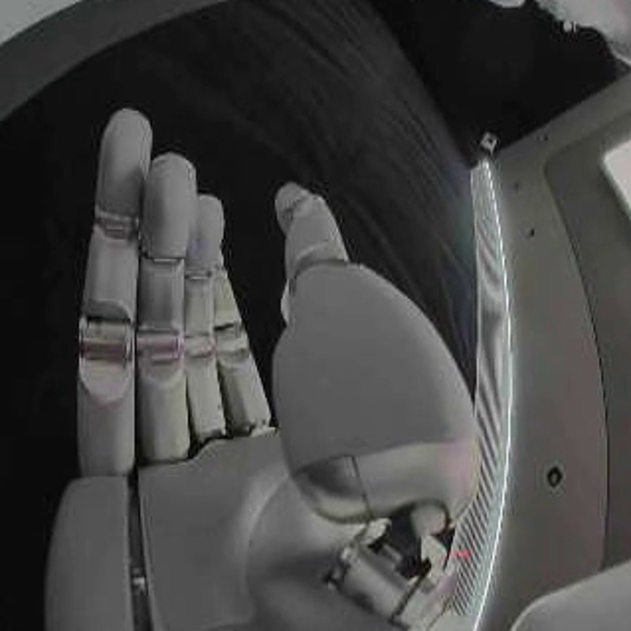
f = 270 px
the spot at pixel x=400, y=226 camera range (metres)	1.14
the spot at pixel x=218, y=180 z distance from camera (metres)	0.60
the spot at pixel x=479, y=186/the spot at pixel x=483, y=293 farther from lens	spot at pixel x=479, y=186
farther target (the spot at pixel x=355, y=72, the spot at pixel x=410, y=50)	spot at pixel x=410, y=50
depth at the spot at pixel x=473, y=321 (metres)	1.61
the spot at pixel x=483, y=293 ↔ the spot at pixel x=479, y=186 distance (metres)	0.97
